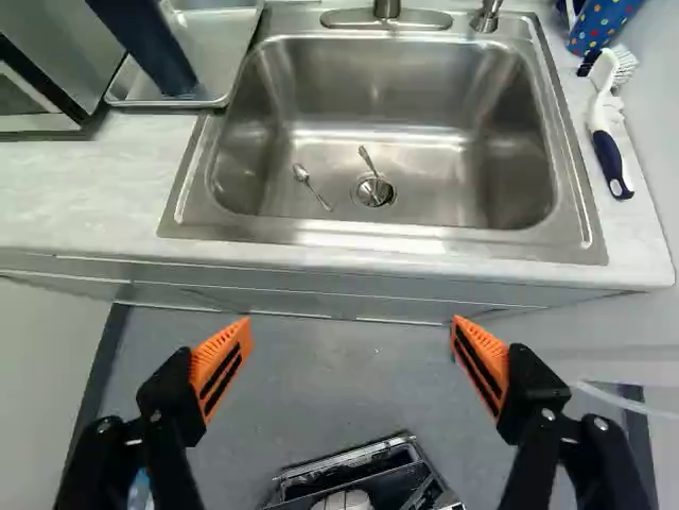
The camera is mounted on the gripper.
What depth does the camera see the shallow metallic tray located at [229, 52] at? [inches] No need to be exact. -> 17
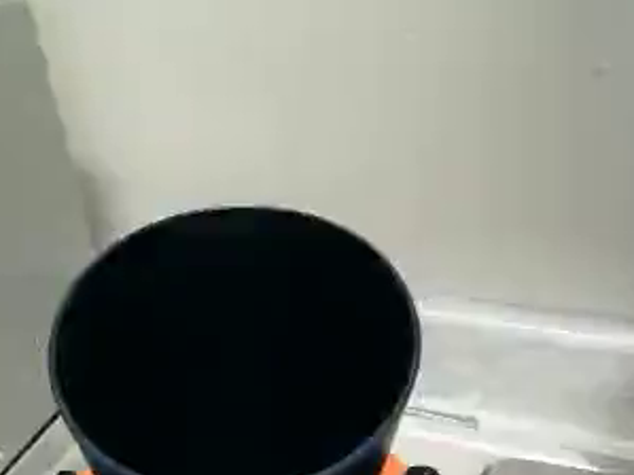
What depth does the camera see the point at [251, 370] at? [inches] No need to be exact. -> 6
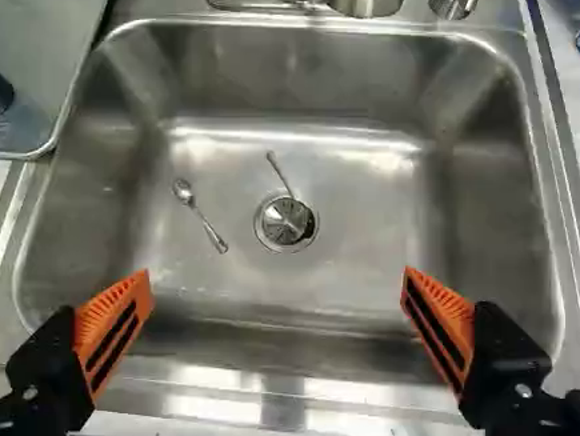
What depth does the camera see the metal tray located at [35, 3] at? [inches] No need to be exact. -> 16
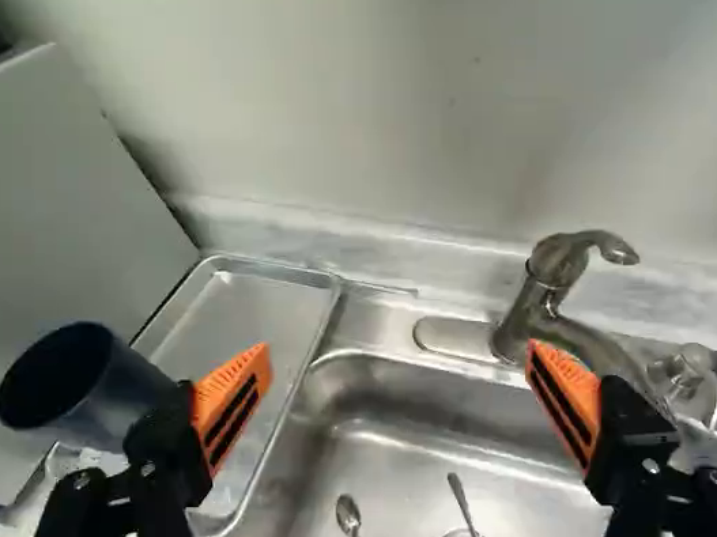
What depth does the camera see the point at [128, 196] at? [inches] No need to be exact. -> 16
